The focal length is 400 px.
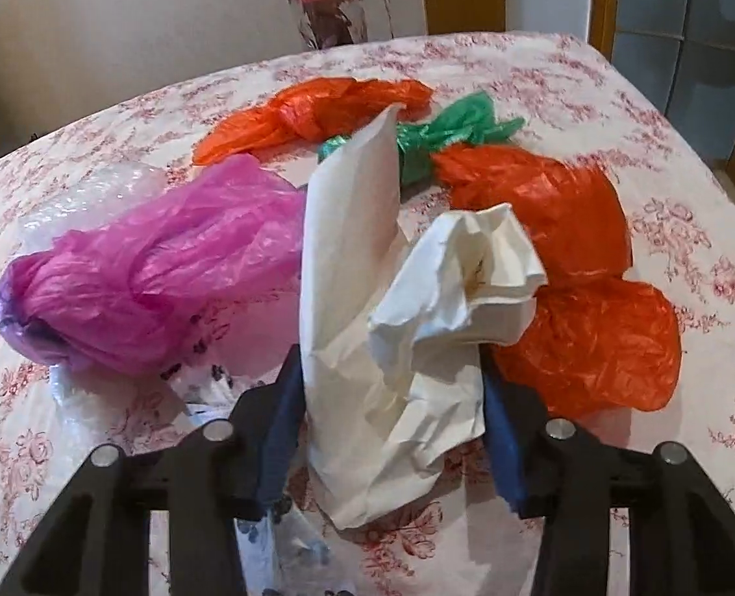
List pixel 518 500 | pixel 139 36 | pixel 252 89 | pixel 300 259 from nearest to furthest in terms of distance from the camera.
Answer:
1. pixel 518 500
2. pixel 300 259
3. pixel 252 89
4. pixel 139 36

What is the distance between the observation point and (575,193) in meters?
0.12

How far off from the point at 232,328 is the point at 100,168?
10.08 inches

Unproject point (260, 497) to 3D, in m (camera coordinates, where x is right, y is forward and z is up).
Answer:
(-0.021, 0.069, -0.039)

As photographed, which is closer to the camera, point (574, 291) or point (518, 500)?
point (518, 500)

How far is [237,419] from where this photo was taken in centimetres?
8.4

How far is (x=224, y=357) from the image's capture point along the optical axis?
155 mm

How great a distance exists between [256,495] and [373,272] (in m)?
0.06

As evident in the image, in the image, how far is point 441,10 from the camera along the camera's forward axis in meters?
0.62

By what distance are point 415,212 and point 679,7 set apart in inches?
53.01

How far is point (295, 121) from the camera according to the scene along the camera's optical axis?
0.22 m

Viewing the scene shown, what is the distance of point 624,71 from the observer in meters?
0.92

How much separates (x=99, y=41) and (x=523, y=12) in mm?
974

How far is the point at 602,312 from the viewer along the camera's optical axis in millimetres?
105

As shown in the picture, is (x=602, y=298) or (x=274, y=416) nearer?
(x=274, y=416)

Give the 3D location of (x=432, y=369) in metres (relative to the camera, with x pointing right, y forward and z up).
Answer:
(0.016, 0.097, -0.018)

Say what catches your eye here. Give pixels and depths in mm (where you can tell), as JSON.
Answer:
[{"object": "pink plastic bag", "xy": [152, 275], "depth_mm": 115}, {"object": "green bag", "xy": [451, 133], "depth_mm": 186}, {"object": "clear printed bag", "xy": [289, 567]}, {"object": "crumpled white paper bag", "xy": [386, 301], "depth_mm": 88}]

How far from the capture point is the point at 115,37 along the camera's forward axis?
0.64 m
